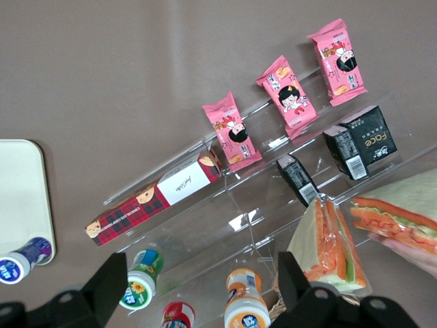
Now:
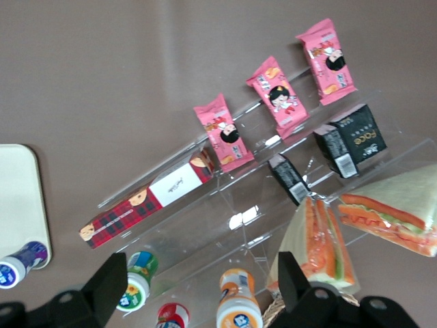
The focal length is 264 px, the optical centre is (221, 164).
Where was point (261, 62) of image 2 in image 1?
[271, 61]
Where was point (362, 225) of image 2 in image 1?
[375, 227]
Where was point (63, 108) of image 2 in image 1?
[70, 104]
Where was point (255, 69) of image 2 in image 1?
[265, 68]
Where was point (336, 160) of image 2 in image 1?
[347, 161]
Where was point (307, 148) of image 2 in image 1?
[316, 149]
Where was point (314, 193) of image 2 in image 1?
[323, 194]
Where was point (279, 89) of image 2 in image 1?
[289, 89]
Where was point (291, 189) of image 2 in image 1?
[300, 190]
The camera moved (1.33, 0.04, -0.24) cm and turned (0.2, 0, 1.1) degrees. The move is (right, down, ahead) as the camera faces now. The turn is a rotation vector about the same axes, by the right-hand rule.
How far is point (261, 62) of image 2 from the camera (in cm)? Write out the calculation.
Same point in image 1: (271, 61)
Lens distortion: small
Corrected for the turn = (271, 61) rotated by (-0.2, 0, -1.1) degrees = (269, 61)
Parallax in x = 269 − 261 = 8 px, too small to triangulate
Depth ≈ 47.4 cm
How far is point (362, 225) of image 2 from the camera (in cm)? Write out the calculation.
Same point in image 1: (375, 227)
Lens distortion: small
Corrected for the turn = (375, 227) rotated by (-0.2, 0, -1.1) degrees = (376, 225)
Parallax in x = 376 − 362 = 14 px
Pixels from centre = 376 − 221 = 155 px
Depth = (focal length × move right − pixels from centre × move ahead) / parallax = (264 × 1.33 − 155 × (-0.24)) / 14 = (351.12 − (-37.2)) / 14 = 388.32 / 14 = 27.7 cm
